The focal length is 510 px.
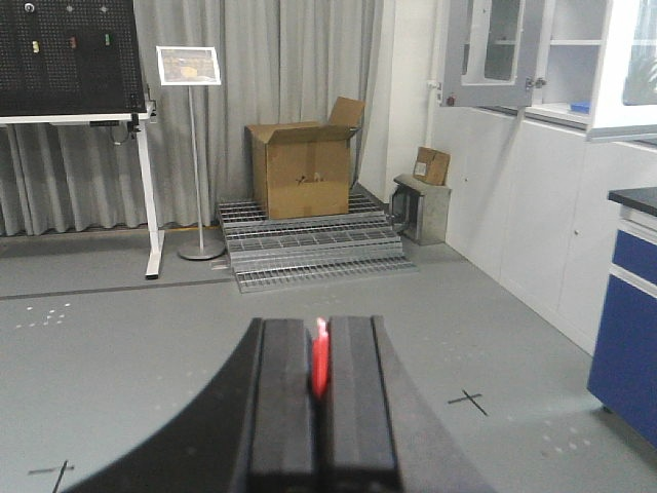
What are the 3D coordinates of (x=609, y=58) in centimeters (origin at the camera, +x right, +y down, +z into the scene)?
(75.7, -43.1, 132.5)

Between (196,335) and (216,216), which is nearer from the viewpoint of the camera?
(196,335)

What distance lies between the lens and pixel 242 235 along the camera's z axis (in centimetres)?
271.5

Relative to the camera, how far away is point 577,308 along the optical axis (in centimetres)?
205.1

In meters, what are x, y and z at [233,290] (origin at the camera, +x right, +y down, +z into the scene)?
(-0.404, 0.320, 2.454)

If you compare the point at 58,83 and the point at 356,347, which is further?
the point at 58,83

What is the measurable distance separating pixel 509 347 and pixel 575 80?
1.161 metres

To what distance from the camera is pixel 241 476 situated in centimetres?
6.7

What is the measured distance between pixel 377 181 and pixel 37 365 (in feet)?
7.548

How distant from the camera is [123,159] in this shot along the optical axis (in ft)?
9.831

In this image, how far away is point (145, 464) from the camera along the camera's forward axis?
6.7 cm

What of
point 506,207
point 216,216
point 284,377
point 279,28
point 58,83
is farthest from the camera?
point 216,216

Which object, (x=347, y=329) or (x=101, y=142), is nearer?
(x=347, y=329)

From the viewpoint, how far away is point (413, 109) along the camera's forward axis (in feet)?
10.690

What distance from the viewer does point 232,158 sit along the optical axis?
3.240 metres

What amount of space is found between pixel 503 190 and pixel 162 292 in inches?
67.24

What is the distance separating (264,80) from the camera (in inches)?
122.98

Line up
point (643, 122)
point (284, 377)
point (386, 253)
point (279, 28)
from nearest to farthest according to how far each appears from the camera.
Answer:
point (284, 377), point (643, 122), point (386, 253), point (279, 28)

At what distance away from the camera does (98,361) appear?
1909 mm

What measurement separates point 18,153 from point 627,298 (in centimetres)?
294.9

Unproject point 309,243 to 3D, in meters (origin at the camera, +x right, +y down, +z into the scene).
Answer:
(-0.040, 0.107, 2.707)

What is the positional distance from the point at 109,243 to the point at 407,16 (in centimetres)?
222.0

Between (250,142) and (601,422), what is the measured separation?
229.7 centimetres
